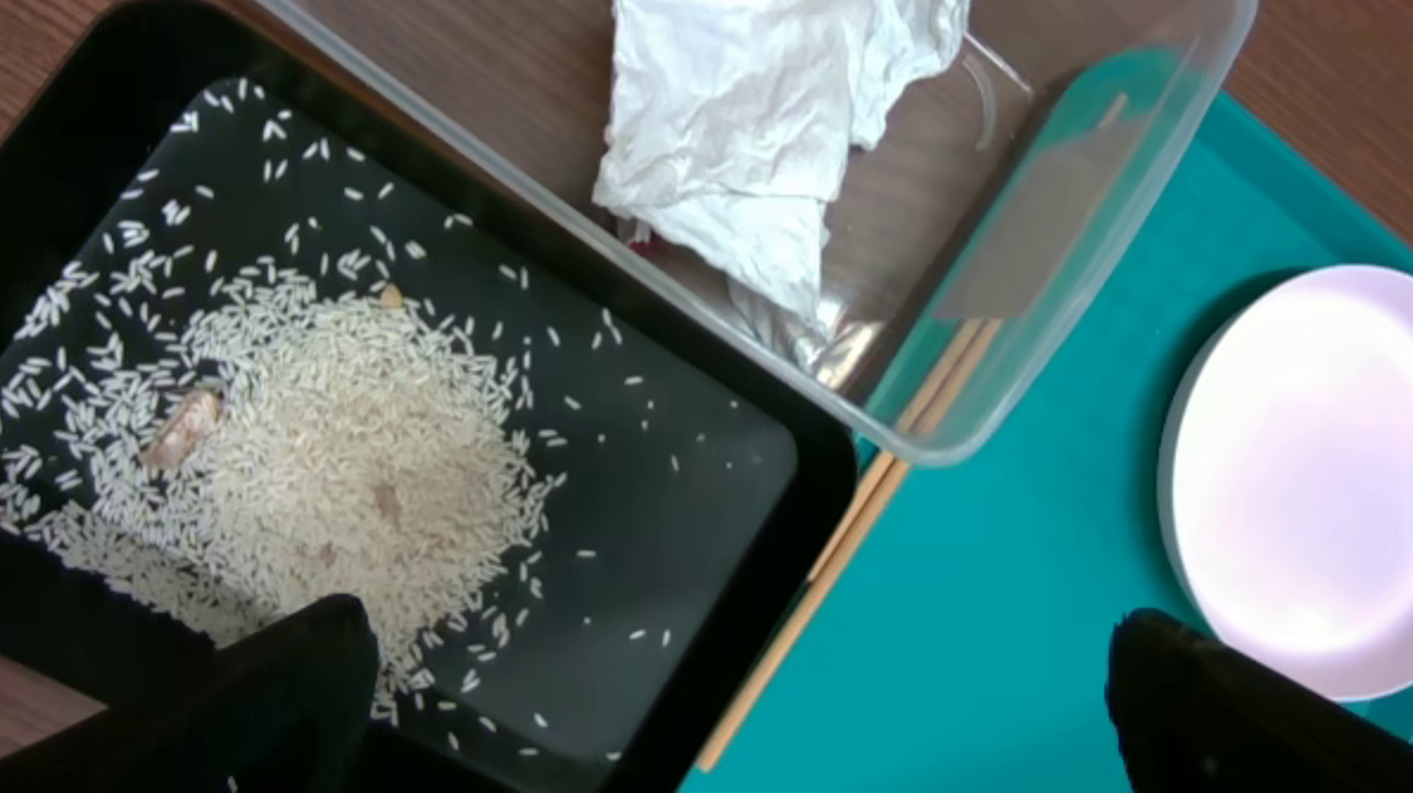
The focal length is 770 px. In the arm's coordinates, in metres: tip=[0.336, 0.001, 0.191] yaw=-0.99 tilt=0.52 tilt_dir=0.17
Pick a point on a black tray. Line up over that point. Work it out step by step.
Black tray: at (708, 533)
Where the gripper would land: (631, 466)
Error right in the image ≈ 0.029 m
Error up in the image ≈ -0.025 m
Image right, in the arm's axes = (cos(yaw), sin(yaw)) = (cos(-0.99), sin(-0.99)) = (0.549, -0.836)
Image up, in the arm's axes = (-sin(yaw), cos(yaw)) = (0.836, 0.549)
Move = error right * image right + error up * image up = 0.029 * (0.549, -0.836) + (-0.025) * (0.836, 0.549) = (-0.005, -0.038) m
Target = tip + move = (0.336, 0.001) + (-0.005, -0.038) = (0.331, -0.037) m
Distance to move = sqrt((-0.005)^2 + (-0.038)^2) = 0.038 m
Lined up before the move (within 0.02 m)? 0.038 >= 0.02, so no
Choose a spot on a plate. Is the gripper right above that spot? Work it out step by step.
Plate: at (1331, 449)
Where the gripper would land: (631, 466)
Error right in the image ≈ 0.309 m
Error up in the image ≈ 0.003 m
Image right, in the arm's axes = (cos(yaw), sin(yaw)) = (cos(-0.99), sin(-0.99)) = (0.549, -0.836)
Image up, in the arm's axes = (-sin(yaw), cos(yaw)) = (0.836, 0.549)
Move = error right * image right + error up * image up = 0.309 * (0.549, -0.836) + 0.003 * (0.836, 0.549) = (0.172, -0.257) m
Target = tip + move = (0.336, 0.001) + (0.172, -0.257) = (0.508, -0.256) m
Distance to move = sqrt(0.172^2 + (-0.257)^2) = 0.309 m
Lined up (within 0.02 m)? 0.309 >= 0.02, so no
